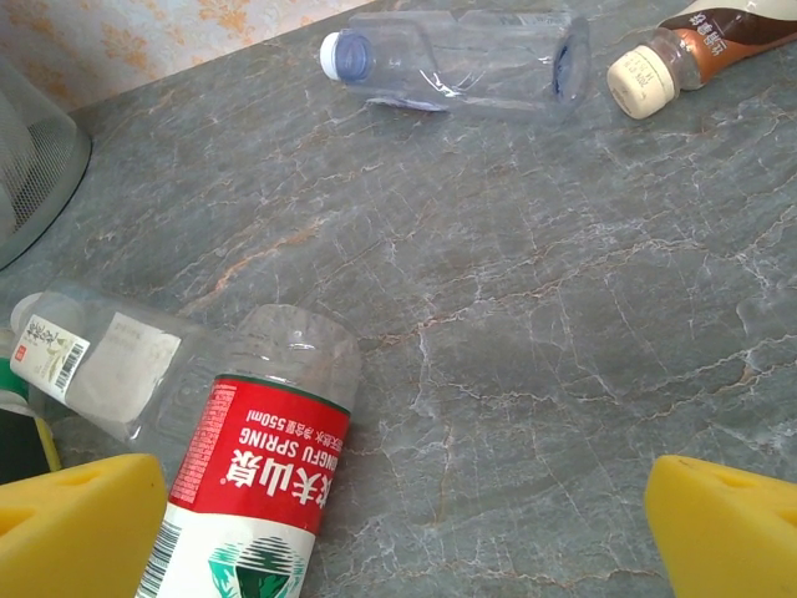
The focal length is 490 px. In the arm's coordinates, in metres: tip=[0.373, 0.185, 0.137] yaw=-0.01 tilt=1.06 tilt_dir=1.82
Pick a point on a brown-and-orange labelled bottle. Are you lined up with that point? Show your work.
Brown-and-orange labelled bottle: pixel (715, 34)
Where the gripper would land if lowered vertically: (533, 534)
Error right in the picture ≈ 0.117 m
Error up in the picture ≈ 0.199 m
Picture right, in the arm's axes = (cos(yaw), sin(yaw)) = (cos(-0.01), sin(-0.01)) = (1.000, -0.010)
Picture up, in the arm's axes = (-sin(yaw), cos(yaw)) = (0.010, 1.000)
Move = error right × picture right + error up × picture up = 0.117 × (1.000, -0.010) + 0.199 × (0.010, 1.000) = (0.119, 0.198) m
New position = tip + move = (0.373, 0.185) + (0.119, 0.198) = (0.492, 0.383) m
Distance to move = √(0.119² + 0.198²) = 0.231 m
Lined up (within 0.02 m)? 0.231 ≥ 0.02, so no
